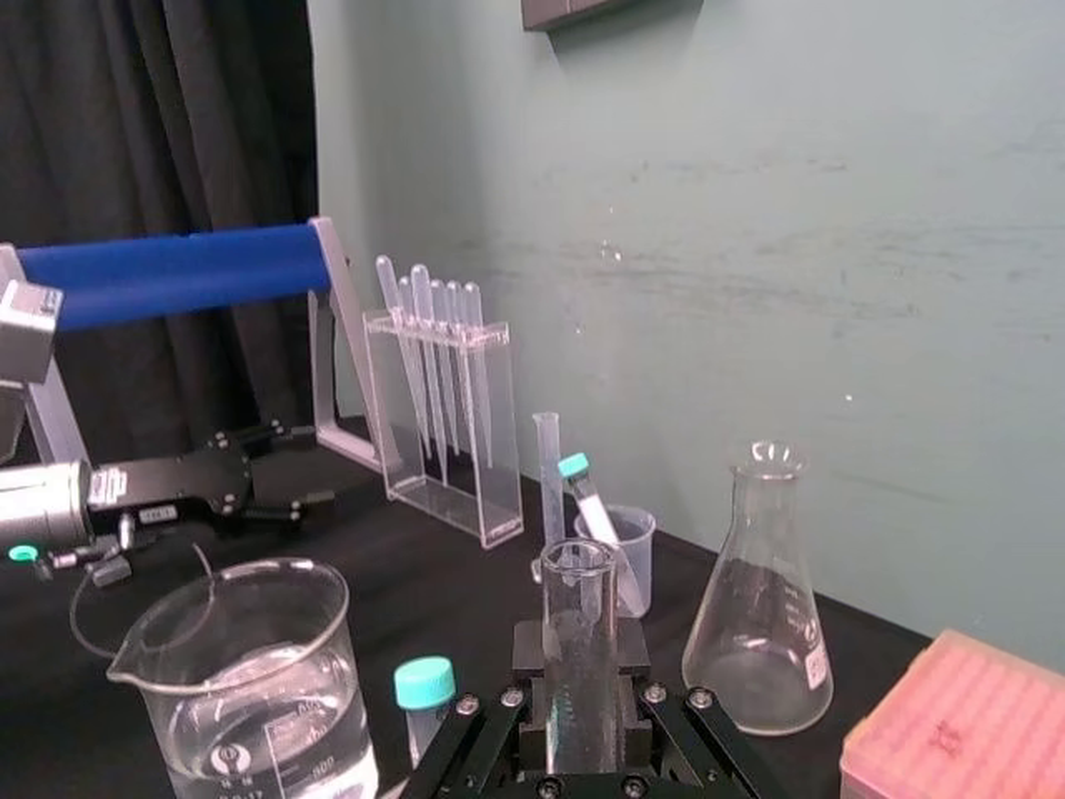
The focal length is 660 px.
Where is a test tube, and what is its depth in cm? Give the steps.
Position in the image: (571, 678)
Opposite edges: (545, 657), (616, 655)
Apparent span = sqrt((616 - 545)^2 + (657 - 655)^2) = 71 px
Physical span ≈ 1.6 cm
Depth = focal length * physical span / apparent span = 660 * 1.6 / 71 = 14.9 cm
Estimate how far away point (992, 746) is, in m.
0.29
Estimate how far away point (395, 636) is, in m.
0.47
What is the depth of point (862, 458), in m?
0.71
